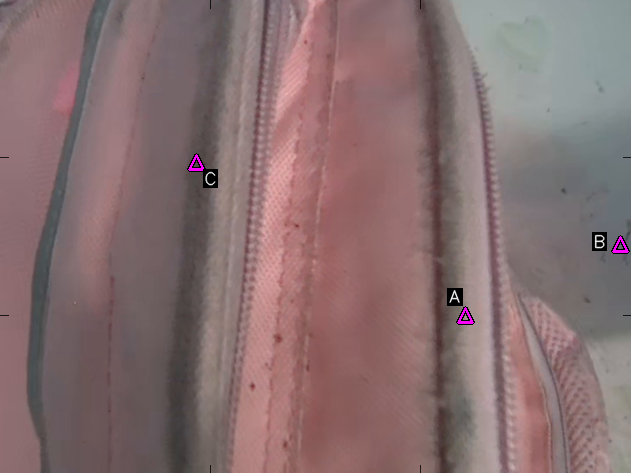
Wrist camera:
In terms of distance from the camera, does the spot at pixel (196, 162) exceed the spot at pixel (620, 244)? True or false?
false
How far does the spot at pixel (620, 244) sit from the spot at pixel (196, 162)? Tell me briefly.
Roughly 370 mm in a straight line.
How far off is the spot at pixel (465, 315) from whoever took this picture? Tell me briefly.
The spot at pixel (465, 315) sits about 105 mm away.
